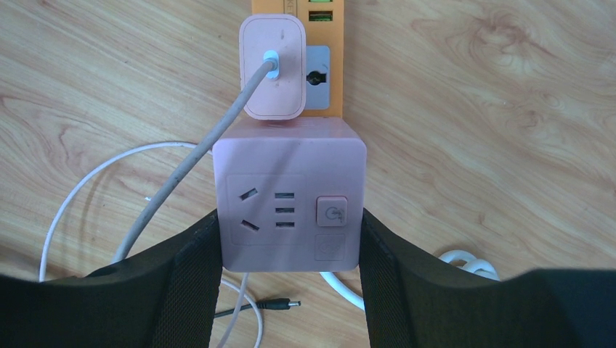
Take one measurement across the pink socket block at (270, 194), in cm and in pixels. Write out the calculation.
Real size ≈ 5.6 cm
Edges: (216, 195), (363, 193)
Size in pixels = √((363 − 216)² + (195 − 193)²) = 147 px
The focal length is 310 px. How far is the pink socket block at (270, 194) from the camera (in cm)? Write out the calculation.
Depth = focal length × real size / size in pixels = 310 × 5.6 / 147 = 11.8 cm
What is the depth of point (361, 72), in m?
0.201
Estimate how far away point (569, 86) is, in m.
0.206
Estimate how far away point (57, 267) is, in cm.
22.8
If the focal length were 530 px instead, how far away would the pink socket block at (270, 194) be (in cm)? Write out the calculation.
Depth = focal length × real size / size in pixels = 530 × 5.6 / 147 = 20.2 cm
